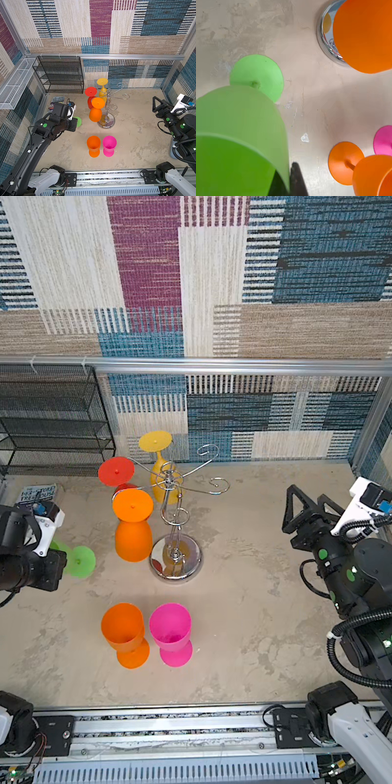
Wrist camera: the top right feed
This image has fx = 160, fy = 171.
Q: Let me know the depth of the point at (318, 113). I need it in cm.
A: 34.6 cm
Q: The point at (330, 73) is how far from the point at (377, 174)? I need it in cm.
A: 20.7 cm
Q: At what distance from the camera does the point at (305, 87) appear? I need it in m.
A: 0.347 m
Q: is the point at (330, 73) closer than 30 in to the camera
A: yes
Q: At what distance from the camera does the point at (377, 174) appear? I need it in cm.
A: 19.1 cm
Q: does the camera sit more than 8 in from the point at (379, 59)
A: no
